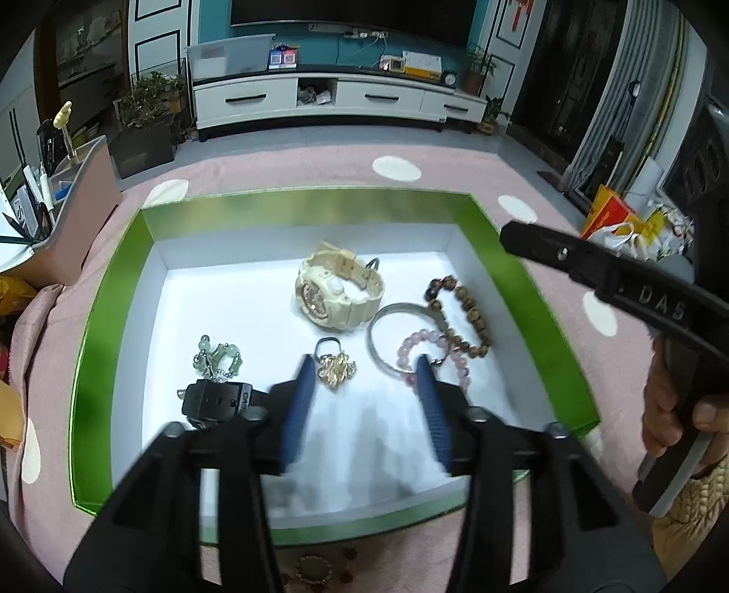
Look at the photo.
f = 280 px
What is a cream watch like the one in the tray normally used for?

Telling the time

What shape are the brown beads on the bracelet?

Round

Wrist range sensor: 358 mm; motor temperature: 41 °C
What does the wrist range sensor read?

358 mm

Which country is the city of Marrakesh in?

Morocco

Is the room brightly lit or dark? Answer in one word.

Bright

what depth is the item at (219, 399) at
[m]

Approx. 0.107 meters

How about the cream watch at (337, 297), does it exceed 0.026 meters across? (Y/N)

Y

